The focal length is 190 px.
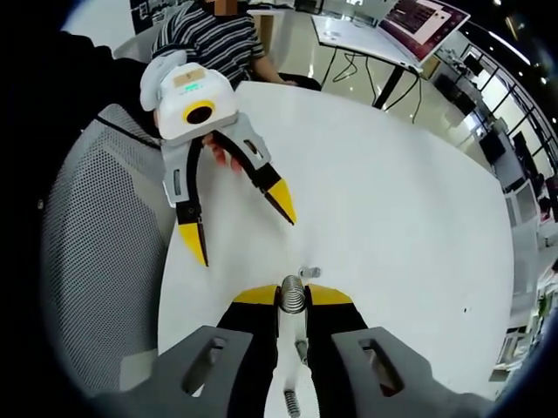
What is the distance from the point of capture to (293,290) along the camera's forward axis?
10.4 cm

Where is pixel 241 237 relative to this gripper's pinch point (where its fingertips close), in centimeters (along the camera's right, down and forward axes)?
(-6.2, -2.2, 11.0)

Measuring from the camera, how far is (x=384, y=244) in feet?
0.832

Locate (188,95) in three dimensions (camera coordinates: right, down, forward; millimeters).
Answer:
(-67, -77, 98)

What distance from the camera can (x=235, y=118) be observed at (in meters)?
0.165

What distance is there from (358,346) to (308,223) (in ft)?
0.684

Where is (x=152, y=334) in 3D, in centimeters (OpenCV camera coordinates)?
(-20.5, 19.6, 17.3)

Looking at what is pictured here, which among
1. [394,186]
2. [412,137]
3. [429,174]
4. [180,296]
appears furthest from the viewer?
[412,137]

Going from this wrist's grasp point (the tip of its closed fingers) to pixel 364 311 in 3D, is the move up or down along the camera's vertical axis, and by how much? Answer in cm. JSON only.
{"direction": "down", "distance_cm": 8.5}

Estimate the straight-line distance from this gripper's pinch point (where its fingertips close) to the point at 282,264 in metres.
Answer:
0.104

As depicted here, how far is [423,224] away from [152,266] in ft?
1.521

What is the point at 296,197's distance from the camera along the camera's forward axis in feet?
0.874

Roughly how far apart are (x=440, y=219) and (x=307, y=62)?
244.8 centimetres

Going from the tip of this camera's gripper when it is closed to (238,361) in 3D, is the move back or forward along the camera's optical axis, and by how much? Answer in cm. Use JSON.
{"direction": "back", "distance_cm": 8.5}

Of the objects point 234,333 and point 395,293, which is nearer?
point 234,333

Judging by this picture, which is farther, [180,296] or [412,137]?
[412,137]

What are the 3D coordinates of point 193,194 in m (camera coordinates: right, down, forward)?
(-0.094, -0.012, 0.170)

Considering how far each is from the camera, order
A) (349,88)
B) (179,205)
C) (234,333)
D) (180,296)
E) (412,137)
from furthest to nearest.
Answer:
(349,88)
(412,137)
(180,296)
(179,205)
(234,333)

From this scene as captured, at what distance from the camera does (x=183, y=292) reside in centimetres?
19.7

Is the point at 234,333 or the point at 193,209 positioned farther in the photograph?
the point at 193,209

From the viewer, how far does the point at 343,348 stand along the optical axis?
0.152 feet

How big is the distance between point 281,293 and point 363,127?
14.61 inches

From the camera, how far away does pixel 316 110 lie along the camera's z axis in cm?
34.8

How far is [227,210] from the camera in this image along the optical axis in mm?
247

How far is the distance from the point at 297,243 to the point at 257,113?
0.255 metres

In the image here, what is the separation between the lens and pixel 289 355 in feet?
0.592

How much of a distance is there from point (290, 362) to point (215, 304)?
12.5 cm
